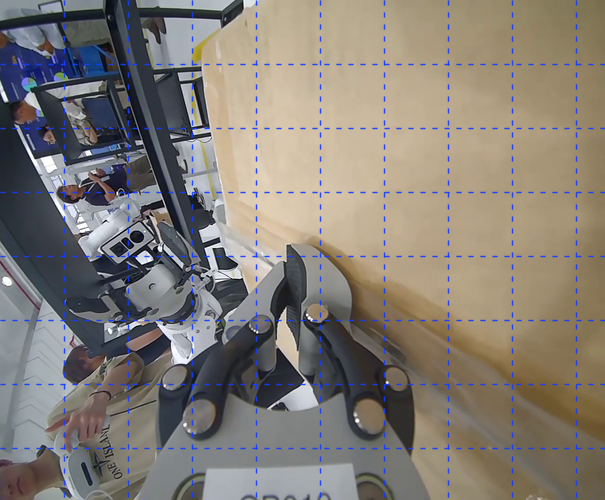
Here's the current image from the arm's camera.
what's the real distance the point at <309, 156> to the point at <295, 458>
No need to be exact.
4 inches

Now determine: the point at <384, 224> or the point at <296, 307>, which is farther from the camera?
the point at <296, 307>

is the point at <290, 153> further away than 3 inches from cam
yes

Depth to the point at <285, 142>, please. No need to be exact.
4 inches

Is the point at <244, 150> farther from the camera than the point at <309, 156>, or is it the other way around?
the point at <244, 150>

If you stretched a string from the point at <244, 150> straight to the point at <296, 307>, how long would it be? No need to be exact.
4 inches

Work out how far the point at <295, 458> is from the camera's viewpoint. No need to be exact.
2 inches

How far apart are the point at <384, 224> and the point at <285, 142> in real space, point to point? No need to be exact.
2 inches

